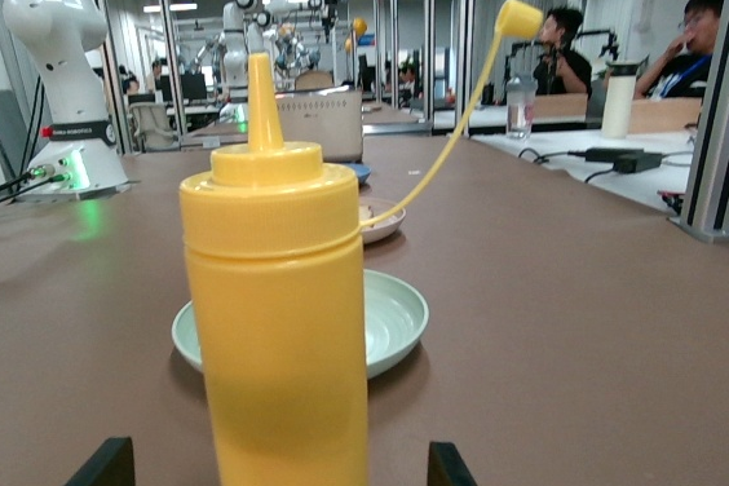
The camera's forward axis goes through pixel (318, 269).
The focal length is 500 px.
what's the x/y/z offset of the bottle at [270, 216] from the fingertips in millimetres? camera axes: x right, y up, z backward (-3, 75, 22)
